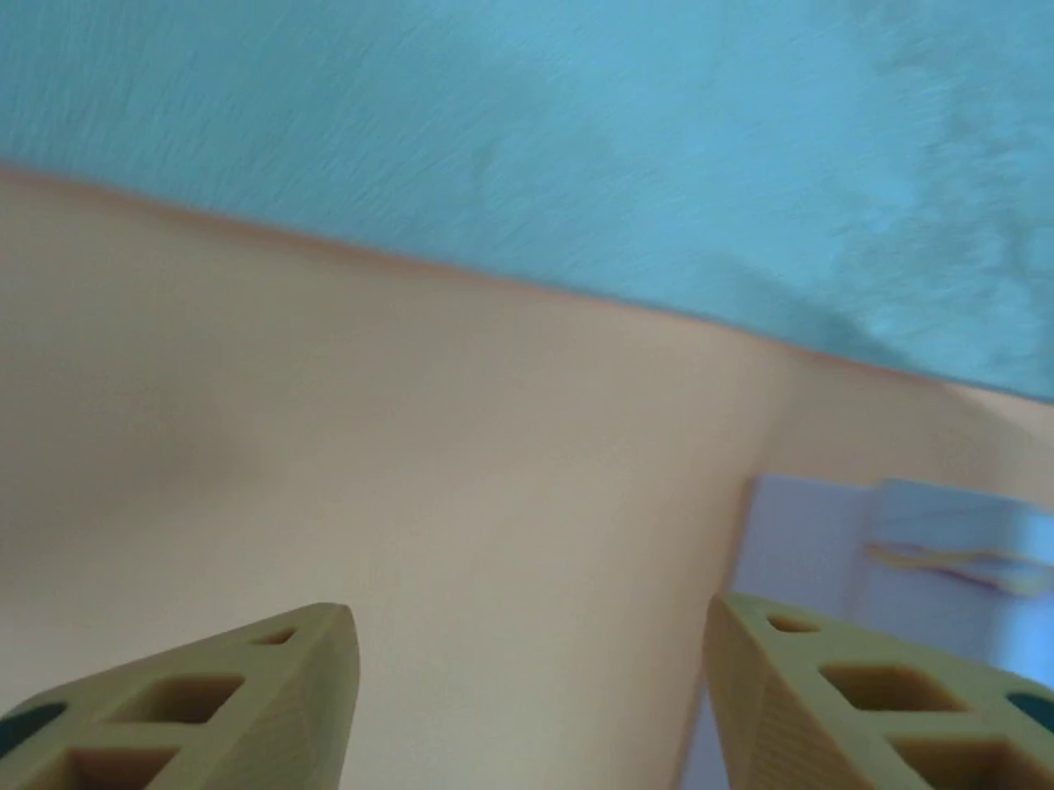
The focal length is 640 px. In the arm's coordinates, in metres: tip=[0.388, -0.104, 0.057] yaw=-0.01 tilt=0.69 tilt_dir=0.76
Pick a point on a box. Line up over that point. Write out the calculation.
Box: pixel (890, 560)
Spot straight below the gripper: (409, 552)
Gap right in the picture ≈ 0.092 m
Gap up in the picture ≈ -0.003 m
Picture right, in the arm's axes = (cos(yaw), sin(yaw)) = (cos(-0.01), sin(-0.01)) = (1.000, -0.010)
Picture up, in the arm's axes = (-sin(yaw), cos(yaw)) = (0.010, 1.000)
Move = gap right · picture right + gap up · picture up = 0.092 · (1.000, -0.010) + (-0.003) · (0.010, 1.000) = (0.092, -0.004) m
Target = tip + move = (0.388, -0.104) + (0.092, -0.004) = (0.480, -0.108) m
Length of the move = √(0.092² + (-0.004)²) = 0.092 m
Lined up before moving (within 0.02 m)? 0.092 ≥ 0.02, so no
